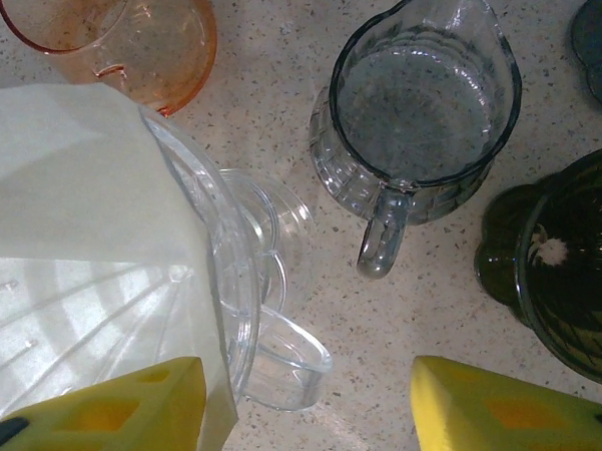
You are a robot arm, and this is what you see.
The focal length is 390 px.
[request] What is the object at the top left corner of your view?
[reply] It is a transparent pinkish-orange glass vessel, partly cut off by the edge of the picture.
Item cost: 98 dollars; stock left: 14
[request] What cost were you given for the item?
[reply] 98 dollars
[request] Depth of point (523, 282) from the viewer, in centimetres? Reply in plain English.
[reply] I'd say 16.7cm.
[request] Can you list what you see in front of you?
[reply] I see a clear coffee dripper with a paper filter, a glass pitcher, a dark green glass vessel, a pinkish-orange glass vessel and yellow gripper fingers, all over a speckled surface.
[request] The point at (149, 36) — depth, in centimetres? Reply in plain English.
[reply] About 27.5cm from the camera.
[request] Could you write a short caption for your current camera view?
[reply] Yellow gripper fingers reach over a speckled counter set with glassware and a filter-lined coffee dripper.
